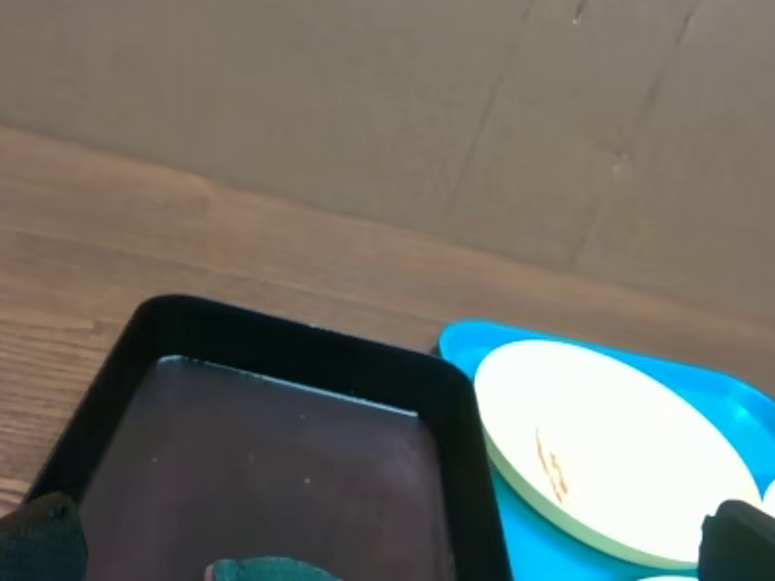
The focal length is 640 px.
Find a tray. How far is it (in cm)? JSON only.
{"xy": [271, 436], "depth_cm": 33.3}
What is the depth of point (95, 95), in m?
0.55
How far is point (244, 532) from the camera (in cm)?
28.0
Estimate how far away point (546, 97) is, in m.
0.59
